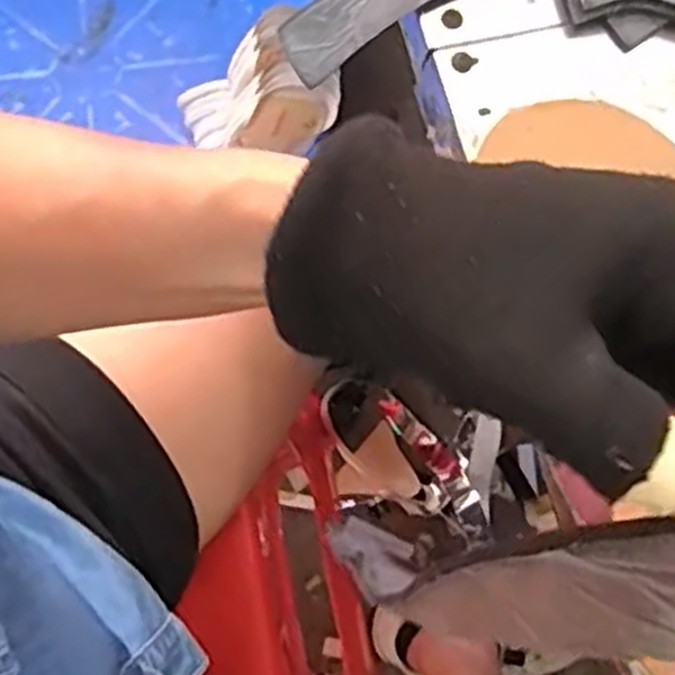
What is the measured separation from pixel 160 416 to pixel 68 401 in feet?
0.161

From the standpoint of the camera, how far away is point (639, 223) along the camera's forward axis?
0.181m

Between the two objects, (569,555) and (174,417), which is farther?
(174,417)

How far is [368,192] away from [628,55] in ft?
0.835

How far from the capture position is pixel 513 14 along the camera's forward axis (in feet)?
1.281

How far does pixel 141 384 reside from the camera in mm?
504

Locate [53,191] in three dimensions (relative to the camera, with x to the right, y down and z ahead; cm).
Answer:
(-7.5, -3.9, 23.6)

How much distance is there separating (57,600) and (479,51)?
0.289 m

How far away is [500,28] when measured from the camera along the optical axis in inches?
15.30

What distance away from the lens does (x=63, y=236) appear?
0.245 m

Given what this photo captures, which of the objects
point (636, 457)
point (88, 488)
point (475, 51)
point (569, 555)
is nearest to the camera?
point (636, 457)

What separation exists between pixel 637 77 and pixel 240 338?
277 millimetres

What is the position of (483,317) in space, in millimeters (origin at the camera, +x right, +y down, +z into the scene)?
(30, -4, 173)

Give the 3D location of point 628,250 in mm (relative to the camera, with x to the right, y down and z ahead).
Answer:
(62, -18, 179)

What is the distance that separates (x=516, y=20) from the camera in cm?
39.0

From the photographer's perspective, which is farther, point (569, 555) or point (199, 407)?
point (199, 407)

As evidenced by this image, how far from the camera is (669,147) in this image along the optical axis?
14.85 inches

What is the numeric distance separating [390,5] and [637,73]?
0.121m

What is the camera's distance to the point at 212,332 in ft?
1.728

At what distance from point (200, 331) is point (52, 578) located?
193 mm

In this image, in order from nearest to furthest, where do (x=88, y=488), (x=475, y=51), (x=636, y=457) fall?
(x=636, y=457) → (x=475, y=51) → (x=88, y=488)

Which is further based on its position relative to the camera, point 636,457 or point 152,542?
point 152,542

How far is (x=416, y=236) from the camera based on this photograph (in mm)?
184
